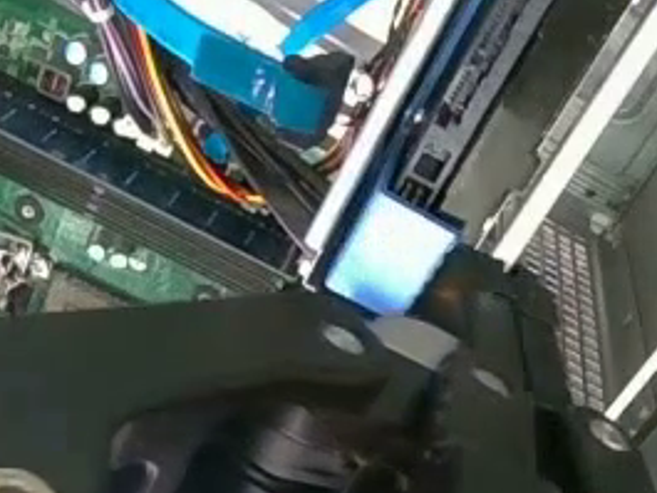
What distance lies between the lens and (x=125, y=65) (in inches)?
12.00

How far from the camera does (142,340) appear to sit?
0.330 ft

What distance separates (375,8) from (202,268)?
0.118 m

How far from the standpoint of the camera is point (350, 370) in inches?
4.44

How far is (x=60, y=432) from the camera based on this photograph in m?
0.083

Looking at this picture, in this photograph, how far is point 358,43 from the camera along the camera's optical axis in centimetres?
35.7

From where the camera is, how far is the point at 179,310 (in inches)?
4.26

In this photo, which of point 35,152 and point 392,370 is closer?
point 392,370

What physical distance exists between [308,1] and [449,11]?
162mm

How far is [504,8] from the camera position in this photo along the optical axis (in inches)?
7.86

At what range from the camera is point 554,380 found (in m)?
0.143

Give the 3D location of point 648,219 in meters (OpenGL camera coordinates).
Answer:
(0.110, 0.010, -0.333)

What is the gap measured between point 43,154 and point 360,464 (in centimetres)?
27.1

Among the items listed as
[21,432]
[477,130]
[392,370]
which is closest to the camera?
[21,432]

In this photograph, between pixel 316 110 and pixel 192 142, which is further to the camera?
pixel 192 142

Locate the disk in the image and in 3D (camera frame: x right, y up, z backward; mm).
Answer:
[462, 100], at (28, 30, -207)

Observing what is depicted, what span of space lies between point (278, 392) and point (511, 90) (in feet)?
0.388

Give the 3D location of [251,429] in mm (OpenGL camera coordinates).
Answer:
(-8, -20, -109)

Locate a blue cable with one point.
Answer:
[167,21]
